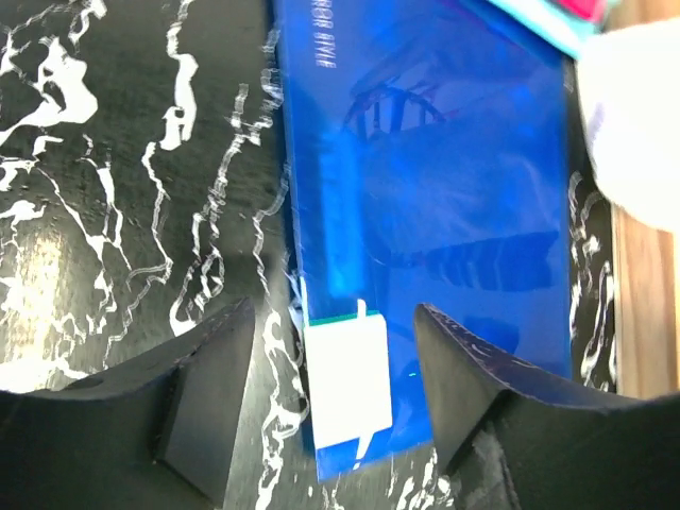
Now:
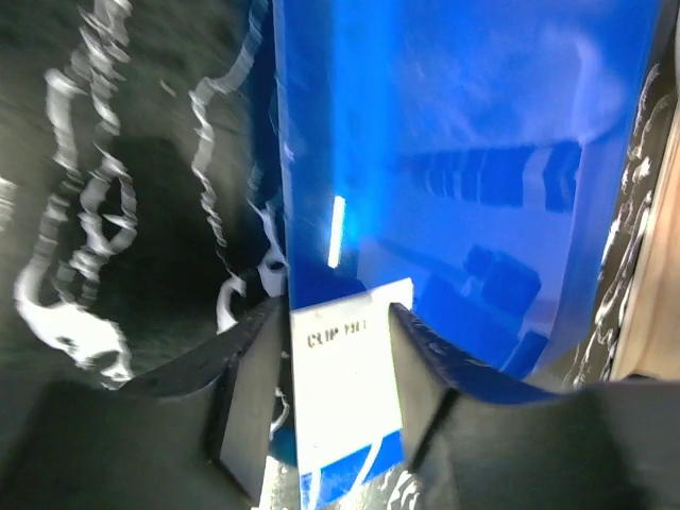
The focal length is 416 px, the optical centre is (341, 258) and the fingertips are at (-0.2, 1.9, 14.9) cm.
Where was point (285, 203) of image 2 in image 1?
[301, 270]
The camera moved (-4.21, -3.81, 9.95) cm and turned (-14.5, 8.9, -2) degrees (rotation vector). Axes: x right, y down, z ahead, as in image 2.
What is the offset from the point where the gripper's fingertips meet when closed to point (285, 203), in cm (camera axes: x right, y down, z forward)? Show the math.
Match in image 1: (301, 270)
Lens distortion: small
Without the rotation = (301, 270) rotated by (14.5, -8.9, 2) degrees = (233, 159)
Disparity in x = 233 - 285 = -52 px
Pixels from centre = 233 - 341 = -108 px
Depth = (focal length * move right - pixels from centre * move ahead) / disparity = (416 * (-4.21) - (-108) * 9.95) / (-52) = (-1751.36 - (-1074.6)) / (-52) = -676.76 / (-52) = 13.0 cm
Right of the camera = (x - centre x) * depth / focal length = (285 - 341) * 13.0 / 416 = -1.8 cm
Down from the camera = (y - centre y) * depth / focal length = (203 - 258) * 13.0 / 416 = -1.7 cm
From the fingertips = (right, down, depth) - fingertips = (-1.8, -1.7, 13.0) - (-0.2, 1.9, 14.9) = (-1.6, -3.6, -1.9) cm
If I closed now, would that point be between the fingertips? no
